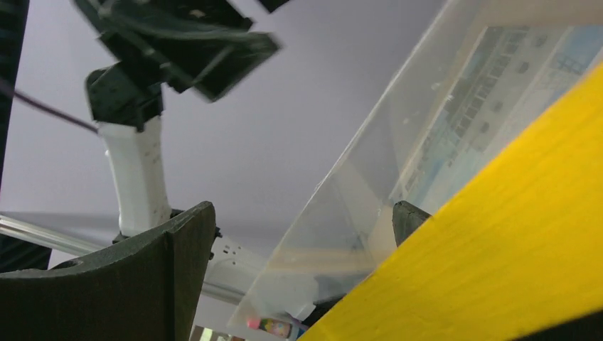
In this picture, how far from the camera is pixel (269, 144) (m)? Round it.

It's roughly 0.75 m from the lens.

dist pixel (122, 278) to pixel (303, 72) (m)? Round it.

Just about 0.68 m.

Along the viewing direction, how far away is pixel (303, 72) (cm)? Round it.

Roughly 70 cm from the viewpoint.

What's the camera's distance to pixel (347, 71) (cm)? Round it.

It's about 70 cm away.

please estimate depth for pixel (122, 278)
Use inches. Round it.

The depth is 3 in.

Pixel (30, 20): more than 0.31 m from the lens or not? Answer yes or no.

yes

